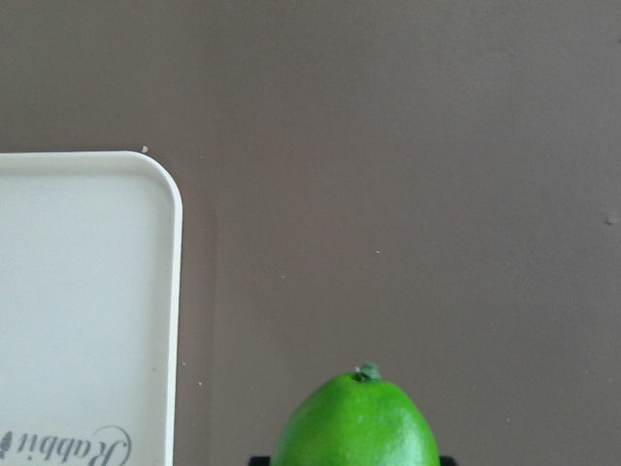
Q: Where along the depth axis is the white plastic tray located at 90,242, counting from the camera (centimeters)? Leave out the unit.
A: 27.0
